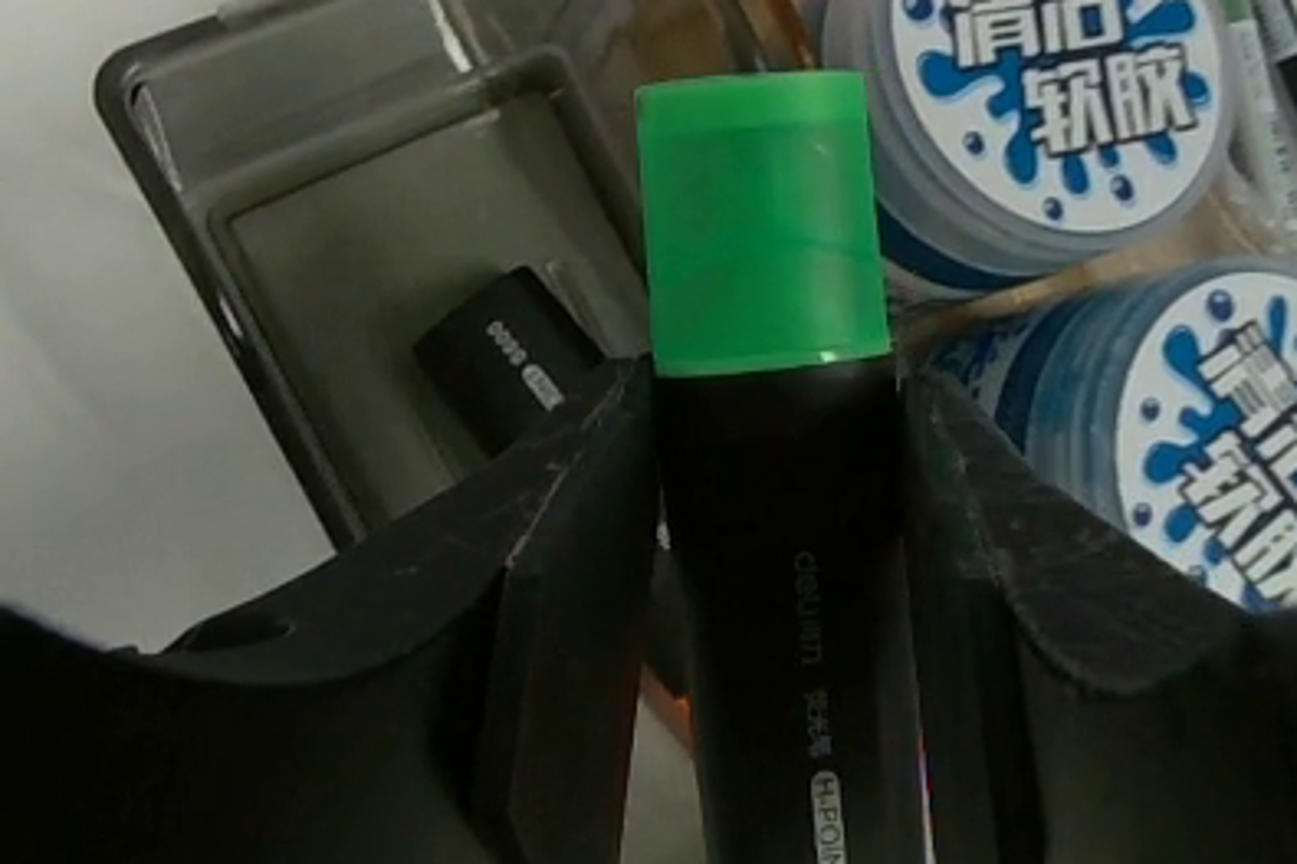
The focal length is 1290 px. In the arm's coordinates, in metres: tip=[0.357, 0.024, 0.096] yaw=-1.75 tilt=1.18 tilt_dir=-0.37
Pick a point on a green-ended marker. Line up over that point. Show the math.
Green-ended marker: pixel (766, 280)
Spot straight below the gripper: (779, 392)
Gap right in the image ≈ -0.008 m
Gap up in the image ≈ 0.009 m
Image right, in the arm's axes = (cos(yaw), sin(yaw)) = (cos(-1.75), sin(-1.75)) = (-0.178, -0.984)
Image up, in the arm's axes = (-sin(yaw), cos(yaw)) = (0.984, -0.178)
Move = gap right * image right + gap up * image up = -0.008 * (-0.178, -0.984) + 0.009 * (0.984, -0.178) = (0.010, 0.006) m
Target = tip + move = (0.357, 0.024) + (0.010, 0.006) = (0.367, 0.030) m
Length of the move = sqrt(0.010^2 + 0.006^2) = 0.012 m
Already lined up (within 0.02 m)? 0.012 < 0.02, so yes
